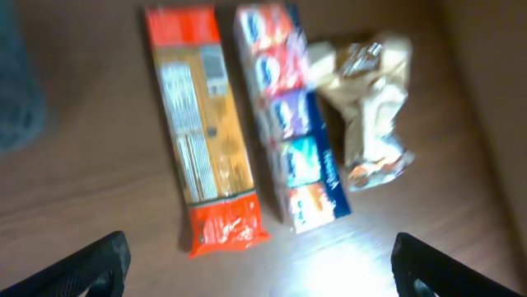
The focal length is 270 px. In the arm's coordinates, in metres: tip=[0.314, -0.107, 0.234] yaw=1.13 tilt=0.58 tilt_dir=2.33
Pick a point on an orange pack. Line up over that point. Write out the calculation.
Orange pack: pixel (202, 148)
Where the gripper would land: (218, 198)
Gap right in the image ≈ -0.018 m
Gap up in the image ≈ 0.055 m
Image right, in the arm's axes = (cos(yaw), sin(yaw)) = (cos(1.13), sin(1.13)) = (0.427, 0.904)
Image up, in the arm's axes = (-sin(yaw), cos(yaw)) = (-0.904, 0.427)
Move = gap right × image right + gap up × image up = -0.018 × (0.427, 0.904) + 0.055 × (-0.904, 0.427) = (-0.057, 0.007) m
New position = tip + move = (0.314, -0.107) + (-0.057, 0.007) = (0.257, -0.100) m
Distance to move = √((-0.057)² + 0.007²) = 0.057 m
Already lined up (within 0.02 m)? 0.057 ≥ 0.02, so no
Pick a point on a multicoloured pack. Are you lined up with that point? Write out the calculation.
Multicoloured pack: pixel (292, 140)
Where the gripper would land: (218, 198)
Gap right in the image ≈ 0.079 m
Gap up in the image ≈ 0.065 m
Image right, in the arm's axes = (cos(yaw), sin(yaw)) = (cos(1.13), sin(1.13)) = (0.427, 0.904)
Image up, in the arm's axes = (-sin(yaw), cos(yaw)) = (-0.904, 0.427)
Move = gap right × image right + gap up × image up = 0.079 × (0.427, 0.904) + 0.065 × (-0.904, 0.427) = (-0.025, 0.099) m
New position = tip + move = (0.314, -0.107) + (-0.025, 0.099) = (0.289, -0.008) m
Distance to move = √((-0.025)² + 0.099²) = 0.102 m
Lined up (within 0.02 m)? 0.102 ≥ 0.02, so no
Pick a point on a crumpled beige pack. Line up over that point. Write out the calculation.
Crumpled beige pack: pixel (370, 115)
Where the gripper would land: (218, 198)
Gap right in the image ≈ 0.190 m
Gap up in the image ≈ 0.103 m
Image right, in the arm's axes = (cos(yaw), sin(yaw)) = (cos(1.13), sin(1.13)) = (0.427, 0.904)
Image up, in the arm's axes = (-sin(yaw), cos(yaw)) = (-0.904, 0.427)
Move = gap right × image right + gap up × image up = 0.190 × (0.427, 0.904) + 0.103 × (-0.904, 0.427) = (-0.012, 0.216) m
New position = tip + move = (0.314, -0.107) + (-0.012, 0.216) = (0.302, 0.109) m
Distance to move = √((-0.012)² + 0.216²) = 0.216 m
Already lined up (within 0.02 m)? 0.216 ≥ 0.02, so no
